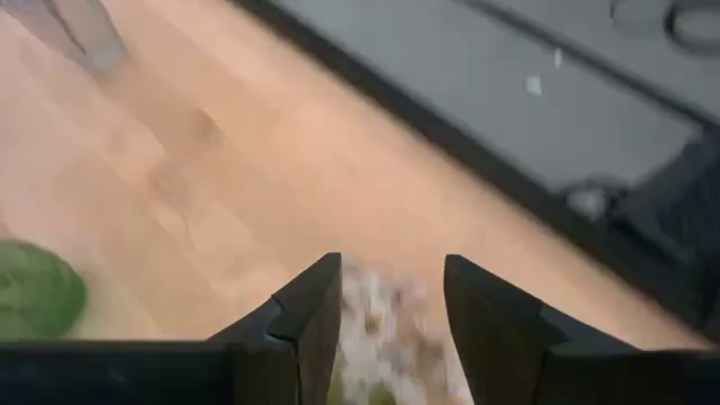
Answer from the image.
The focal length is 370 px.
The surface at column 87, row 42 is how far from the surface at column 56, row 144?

~106 millimetres

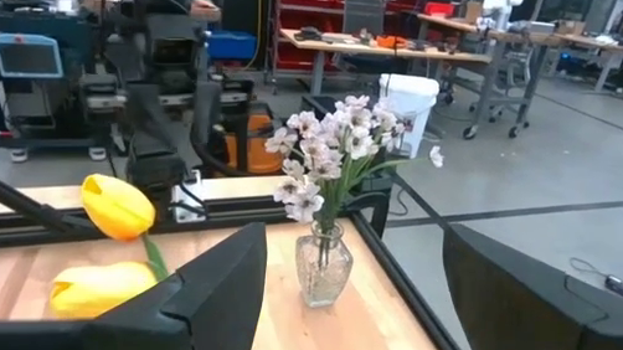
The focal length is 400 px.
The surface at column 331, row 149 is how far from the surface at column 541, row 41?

~3850 millimetres

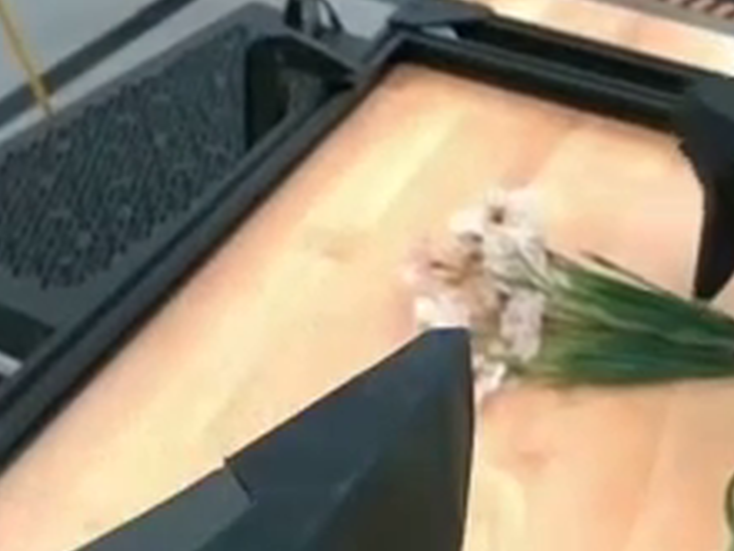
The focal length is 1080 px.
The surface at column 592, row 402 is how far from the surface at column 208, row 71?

~881 millimetres

